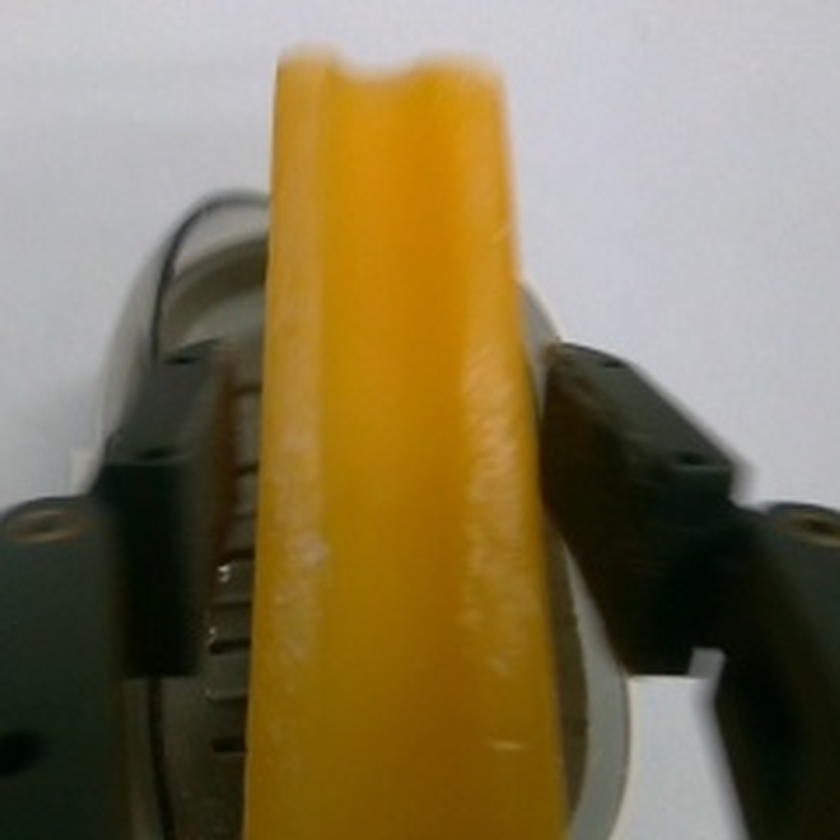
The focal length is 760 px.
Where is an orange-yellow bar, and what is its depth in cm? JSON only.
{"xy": [404, 743], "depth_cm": 8.2}
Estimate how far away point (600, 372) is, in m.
0.096
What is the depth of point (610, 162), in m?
0.233
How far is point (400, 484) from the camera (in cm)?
9.1
